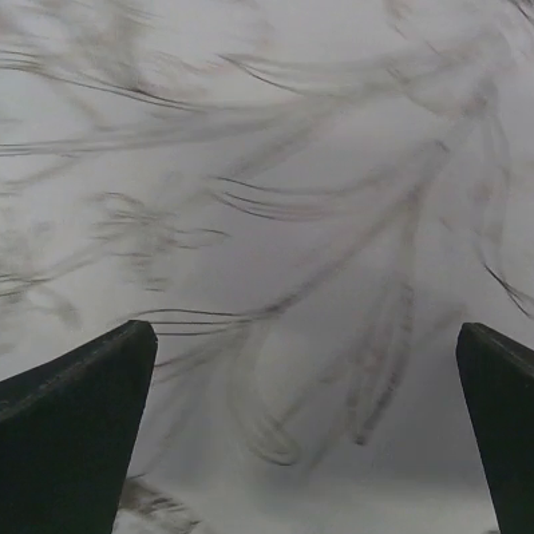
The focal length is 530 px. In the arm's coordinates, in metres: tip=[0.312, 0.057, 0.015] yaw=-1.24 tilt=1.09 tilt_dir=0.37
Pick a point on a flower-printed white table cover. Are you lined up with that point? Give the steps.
Flower-printed white table cover: at (307, 159)
Where the gripper would land if it went straight down: (292, 335)
Offset right in the picture: about 0.005 m
Offset up in the picture: about 0.058 m
Picture right, in the arm's axes = (cos(yaw), sin(yaw)) = (cos(-1.24), sin(-1.24)) = (0.325, -0.946)
Picture up, in the arm's axes = (-sin(yaw), cos(yaw)) = (0.946, 0.325)
Move = offset right * picture right + offset up * picture up = 0.005 * (0.325, -0.946) + 0.058 * (0.946, 0.325) = (0.056, 0.014) m
Target = tip + move = (0.312, 0.057) + (0.056, 0.014) = (0.368, 0.071) m
Distance to move = sqrt(0.056^2 + 0.014^2) = 0.058 m
Lined up (within 0.02 m)? 0.058 >= 0.02, so no
